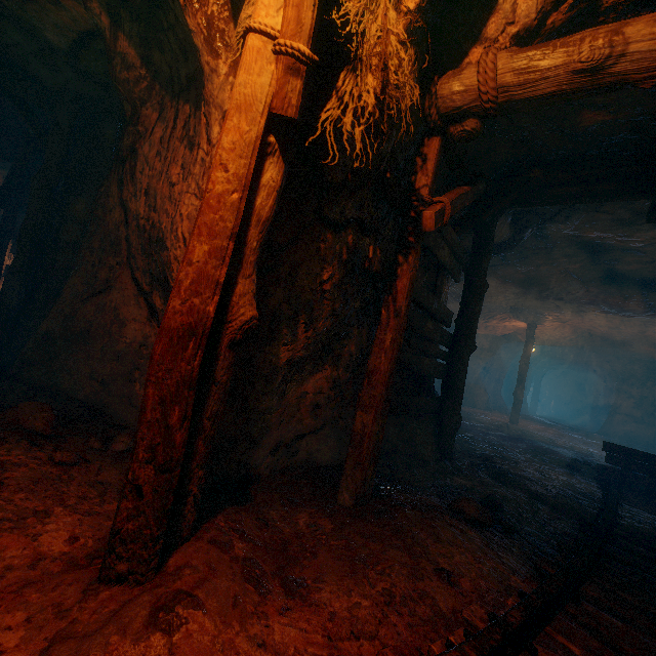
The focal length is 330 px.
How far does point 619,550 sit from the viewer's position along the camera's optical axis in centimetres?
326

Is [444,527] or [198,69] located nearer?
[444,527]

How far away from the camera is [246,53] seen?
1771 millimetres

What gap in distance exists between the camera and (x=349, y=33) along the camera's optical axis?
6.88 feet

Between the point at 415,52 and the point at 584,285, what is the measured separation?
30.7 ft

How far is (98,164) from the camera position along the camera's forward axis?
18.3 feet

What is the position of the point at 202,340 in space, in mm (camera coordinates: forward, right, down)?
(1652, -633, 65)

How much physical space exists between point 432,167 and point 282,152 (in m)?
1.79

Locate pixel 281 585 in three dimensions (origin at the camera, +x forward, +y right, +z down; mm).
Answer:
(1933, -275, 1519)

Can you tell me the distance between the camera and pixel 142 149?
399 centimetres

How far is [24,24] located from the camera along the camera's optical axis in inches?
164

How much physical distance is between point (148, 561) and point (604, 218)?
8144 mm

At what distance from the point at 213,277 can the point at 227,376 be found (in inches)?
23.9

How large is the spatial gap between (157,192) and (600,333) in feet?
64.8

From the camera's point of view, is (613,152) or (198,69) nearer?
(198,69)

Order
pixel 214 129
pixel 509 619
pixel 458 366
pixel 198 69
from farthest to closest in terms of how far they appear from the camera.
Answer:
pixel 458 366 > pixel 198 69 > pixel 214 129 > pixel 509 619

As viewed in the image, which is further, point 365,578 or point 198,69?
point 198,69

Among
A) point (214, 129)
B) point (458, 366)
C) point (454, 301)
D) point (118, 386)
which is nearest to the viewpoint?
point (214, 129)

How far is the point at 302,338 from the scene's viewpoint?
3199mm

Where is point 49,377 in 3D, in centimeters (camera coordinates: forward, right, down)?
(396, -336, 60)

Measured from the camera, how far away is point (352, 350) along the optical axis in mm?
4082

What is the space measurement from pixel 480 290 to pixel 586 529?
3232 mm

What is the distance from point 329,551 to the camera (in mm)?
2291
